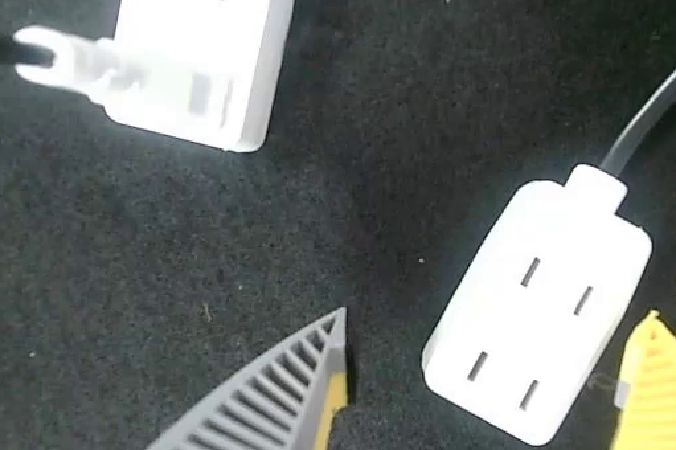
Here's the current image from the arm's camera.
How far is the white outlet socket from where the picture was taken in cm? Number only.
11.8
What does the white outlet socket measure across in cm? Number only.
3.0
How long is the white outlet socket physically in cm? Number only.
5.5
